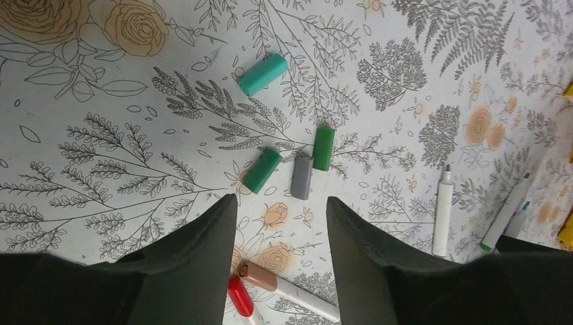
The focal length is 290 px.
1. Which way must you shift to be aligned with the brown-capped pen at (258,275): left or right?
Left.
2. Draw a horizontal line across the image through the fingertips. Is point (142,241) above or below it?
Below.
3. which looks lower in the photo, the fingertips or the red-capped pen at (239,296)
The red-capped pen at (239,296).
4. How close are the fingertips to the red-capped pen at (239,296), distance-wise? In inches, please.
3.9 in.
